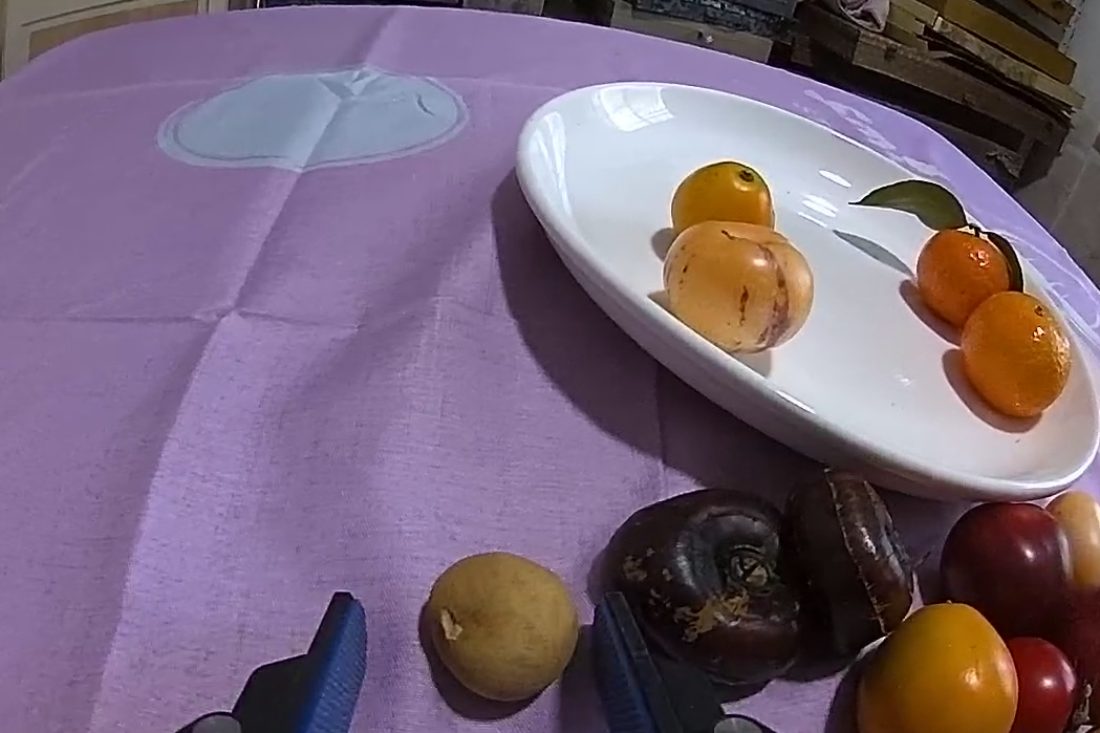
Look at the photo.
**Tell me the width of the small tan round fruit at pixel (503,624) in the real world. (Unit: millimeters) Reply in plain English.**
The real width of the small tan round fruit at pixel (503,624) is roughly 28mm.

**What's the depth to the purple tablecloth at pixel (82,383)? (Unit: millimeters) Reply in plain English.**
The range from the camera to the purple tablecloth at pixel (82,383) is 162mm.

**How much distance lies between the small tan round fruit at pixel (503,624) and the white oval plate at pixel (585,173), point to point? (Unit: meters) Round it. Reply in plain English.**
The estimated distance from the white oval plate at pixel (585,173) to the small tan round fruit at pixel (503,624) is 0.19m.

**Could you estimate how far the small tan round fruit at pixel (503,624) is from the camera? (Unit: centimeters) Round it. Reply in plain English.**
The distance from the camera to the small tan round fruit at pixel (503,624) is 11cm.

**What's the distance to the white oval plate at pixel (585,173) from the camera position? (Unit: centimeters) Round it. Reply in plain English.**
The camera sees the white oval plate at pixel (585,173) at a depth of 23cm.

